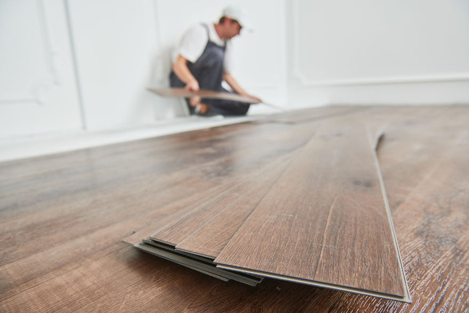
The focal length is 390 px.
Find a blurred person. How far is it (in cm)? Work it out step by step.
Position in the image: (210, 64)
Edges: (208, 114), (227, 7)
Size in the image = sqrt((227 - 208)^2 + (114 - 7)^2) = 109 px
Real size ≈ 89.4 cm
Distance = focal length * real size / size in the image = 390 * 89.4 / 109 = 319.9 cm
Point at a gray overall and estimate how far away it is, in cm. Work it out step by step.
Position in the image: (211, 80)
Edges: (202, 24), (226, 114)
Size in the image = sqrt((226 - 202)^2 + (114 - 24)^2) = 93 px
Real size ≈ 77.0 cm
Distance = focal length * real size / size in the image = 390 * 77.0 / 93 = 322.9 cm
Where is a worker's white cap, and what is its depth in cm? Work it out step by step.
Position in the image: (236, 15)
Edges: (225, 7), (251, 30)
Size in the image = sqrt((251 - 225)^2 + (30 - 7)^2) = 35 px
Real size ≈ 26.4 cm
Distance = focal length * real size / size in the image = 390 * 26.4 / 35 = 294.2 cm
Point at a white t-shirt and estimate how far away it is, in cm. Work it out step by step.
Position in the image: (200, 42)
Edges: (180, 40), (231, 49)
Size in the image = sqrt((231 - 180)^2 + (49 - 40)^2) = 52 px
Real size ≈ 40.2 cm
Distance = focal length * real size / size in the image = 390 * 40.2 / 52 = 301.5 cm
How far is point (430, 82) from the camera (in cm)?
407.4
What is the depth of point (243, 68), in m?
4.158
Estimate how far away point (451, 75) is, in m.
3.938
